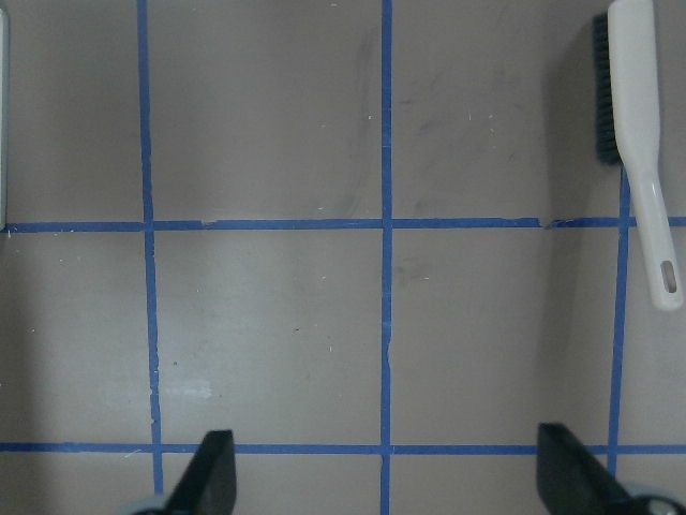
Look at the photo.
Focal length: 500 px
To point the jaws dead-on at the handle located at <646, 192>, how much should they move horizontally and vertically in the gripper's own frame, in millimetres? Move the gripper 249 mm right and 87 mm up.
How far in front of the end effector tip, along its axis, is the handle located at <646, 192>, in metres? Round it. 0.29 m forward.
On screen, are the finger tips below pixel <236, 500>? No.
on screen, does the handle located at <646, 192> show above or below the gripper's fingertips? In the image, the handle located at <646, 192> is above the gripper's fingertips.
